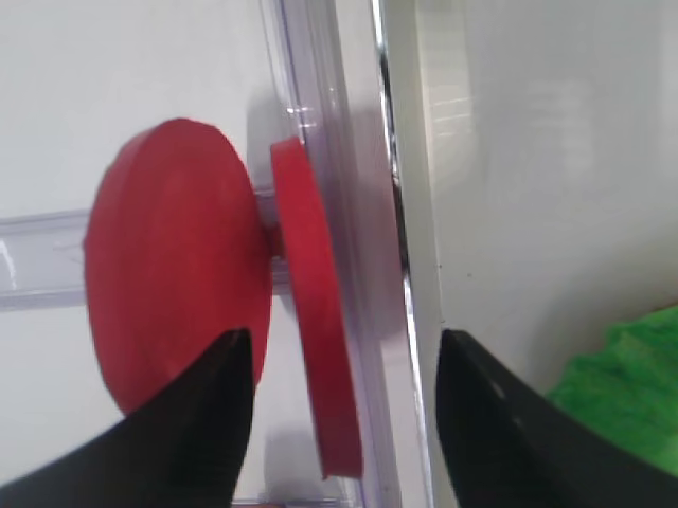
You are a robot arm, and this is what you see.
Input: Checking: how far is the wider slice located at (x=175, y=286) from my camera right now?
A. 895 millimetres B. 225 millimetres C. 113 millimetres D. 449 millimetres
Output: C
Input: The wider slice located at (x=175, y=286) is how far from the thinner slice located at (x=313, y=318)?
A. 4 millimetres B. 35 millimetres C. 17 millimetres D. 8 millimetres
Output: B
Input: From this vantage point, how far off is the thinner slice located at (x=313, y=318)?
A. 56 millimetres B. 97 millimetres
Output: B
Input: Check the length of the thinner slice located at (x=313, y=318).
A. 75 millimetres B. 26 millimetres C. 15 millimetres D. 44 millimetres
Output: A
